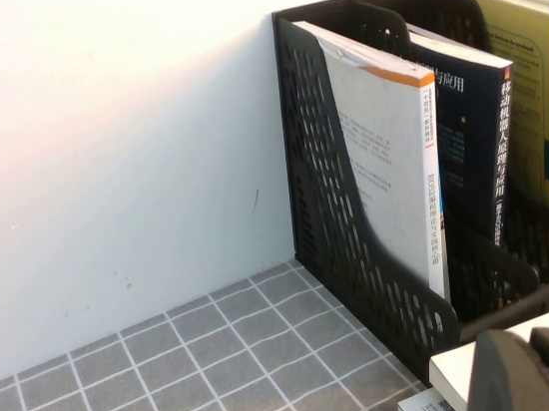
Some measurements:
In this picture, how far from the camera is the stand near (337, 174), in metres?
0.527 metres

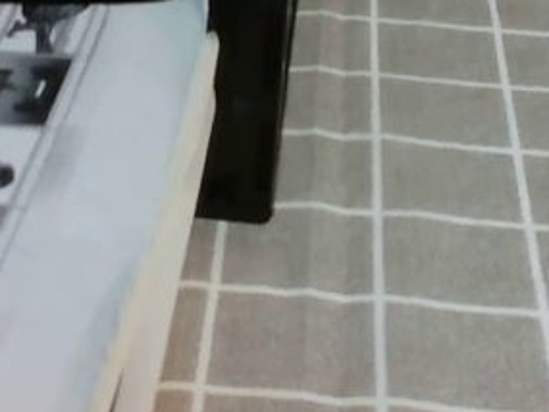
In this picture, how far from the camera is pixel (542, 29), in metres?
0.472 metres

